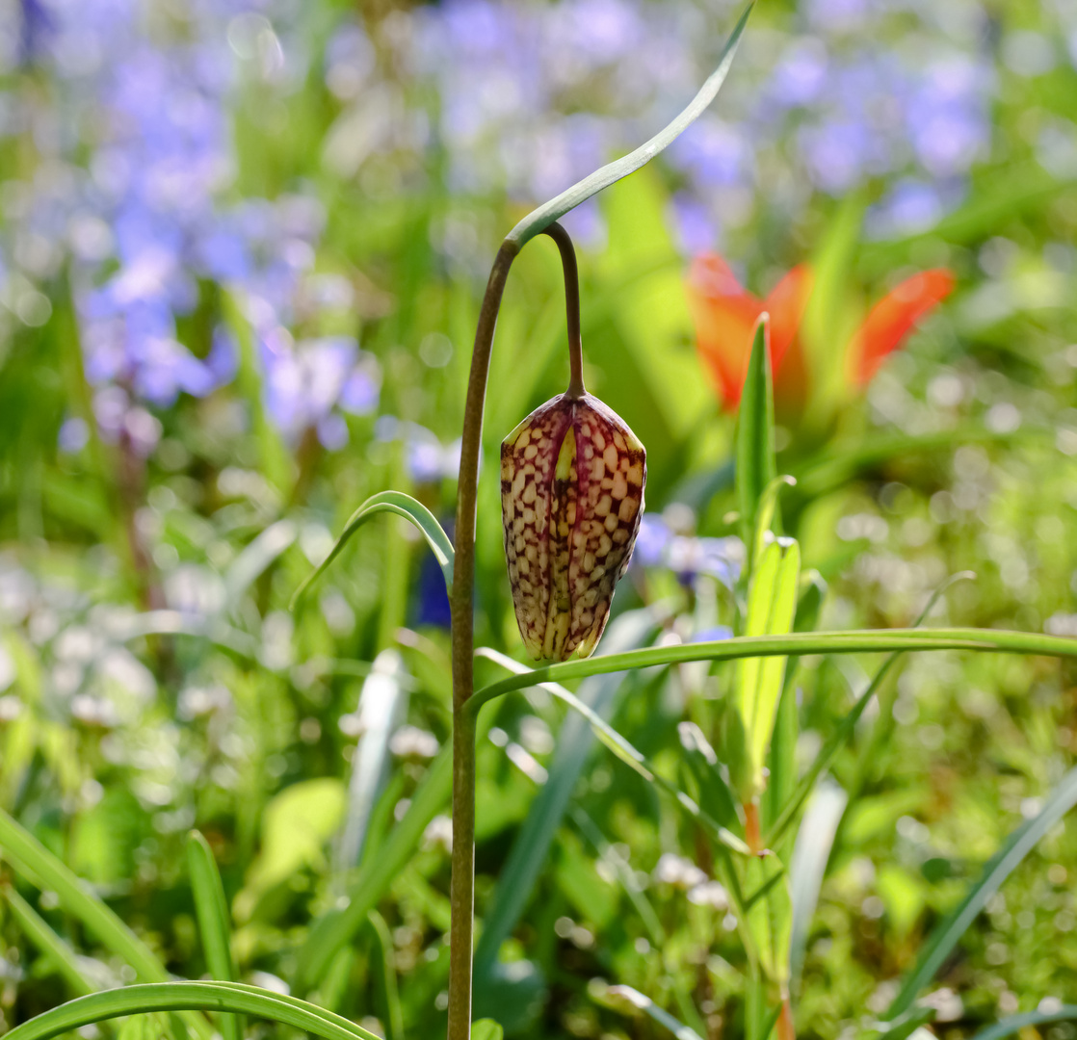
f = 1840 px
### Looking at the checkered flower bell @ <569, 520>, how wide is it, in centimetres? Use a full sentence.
The span of the checkered flower bell @ <569, 520> from edge to edge is 1.8 centimetres.

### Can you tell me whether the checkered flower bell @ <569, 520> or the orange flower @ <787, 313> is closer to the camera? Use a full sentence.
When the checkered flower bell @ <569, 520> and the orange flower @ <787, 313> are compared by distance to the camera, the closer is the checkered flower bell.

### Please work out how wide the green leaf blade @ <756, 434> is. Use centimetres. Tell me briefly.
The green leaf blade @ <756, 434> has a width of 0.6 centimetres.

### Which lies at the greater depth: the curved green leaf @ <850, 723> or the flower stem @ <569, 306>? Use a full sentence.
For the curved green leaf @ <850, 723> versus the flower stem @ <569, 306>, the deeper object is the curved green leaf.

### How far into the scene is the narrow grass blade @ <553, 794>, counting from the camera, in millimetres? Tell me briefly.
The depth of the narrow grass blade @ <553, 794> is 324 millimetres.

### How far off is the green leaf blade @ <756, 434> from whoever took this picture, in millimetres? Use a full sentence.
The camera sees the green leaf blade @ <756, 434> at a depth of 297 millimetres.

